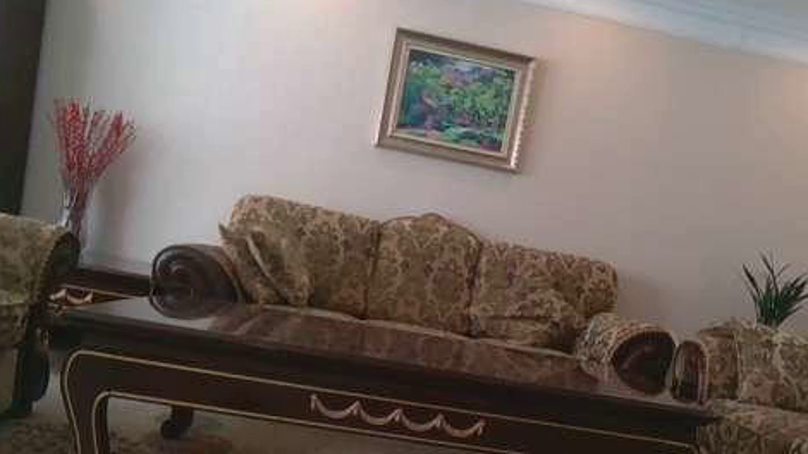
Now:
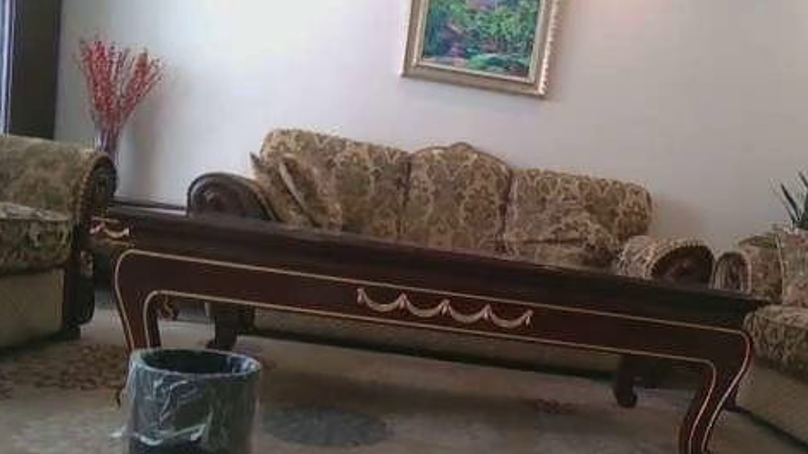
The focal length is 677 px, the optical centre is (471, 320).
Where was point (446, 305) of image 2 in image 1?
[399, 413]
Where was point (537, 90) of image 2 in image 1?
[509, 164]
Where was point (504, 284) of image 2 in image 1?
[458, 394]
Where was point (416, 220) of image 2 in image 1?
[384, 291]
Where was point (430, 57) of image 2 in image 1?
[405, 129]
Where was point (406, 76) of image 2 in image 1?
[380, 146]
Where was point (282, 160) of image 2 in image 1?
[250, 234]
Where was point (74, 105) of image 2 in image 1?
[45, 162]
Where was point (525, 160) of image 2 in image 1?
[494, 232]
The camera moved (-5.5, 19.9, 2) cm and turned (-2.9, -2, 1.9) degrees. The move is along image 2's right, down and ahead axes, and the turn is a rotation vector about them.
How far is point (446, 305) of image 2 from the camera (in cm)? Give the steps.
In image 1: (399, 413)
Lens distortion: small
Corrected for the turn = (399, 413) rotated by (2.9, 2, -1.9) degrees = (426, 380)
Parallax in y = 380 - 305 = 75 px
Pixels from centre = 380 - 320 = 60 px
Depth = (focal length · move down - pixels from centre · move ahead) / parallax = (677 · 19.9 - 60 · 2) / 75 = (13472.3 - 120) / 75 = 13352.3 / 75 = 178.0 cm
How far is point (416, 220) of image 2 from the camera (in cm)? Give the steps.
In image 1: (384, 291)
Lens distortion: small
Corrected for the turn = (384, 291) rotated by (2.9, 2, -1.9) degrees = (406, 259)
Parallax in y = 259 - 220 = 39 px
Pixels from centre = 259 - 320 = -61 px
Depth = (focal length · move down - pixels from centre · move ahead) / parallax = (677 · 19.9 - (-61) · 2) / 39 = (13472.3 - (-122)) / 39 = 13594.3 / 39 = 348.6 cm
